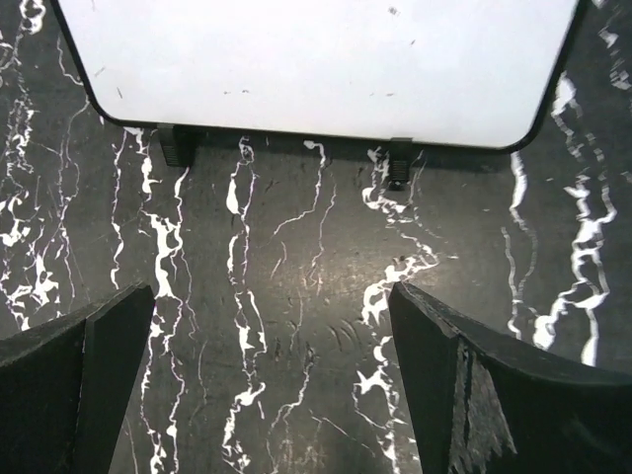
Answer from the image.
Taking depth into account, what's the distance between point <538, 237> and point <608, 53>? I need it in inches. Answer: roughly 5.6 inches
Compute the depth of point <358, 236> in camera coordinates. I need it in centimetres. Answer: About 29.9 centimetres.
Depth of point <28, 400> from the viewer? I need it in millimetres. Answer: Roughly 72 millimetres from the viewpoint.
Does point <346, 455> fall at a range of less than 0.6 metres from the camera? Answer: Yes.
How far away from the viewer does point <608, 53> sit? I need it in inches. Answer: Roughly 12.2 inches.
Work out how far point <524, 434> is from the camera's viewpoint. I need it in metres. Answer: The depth is 0.065 metres.
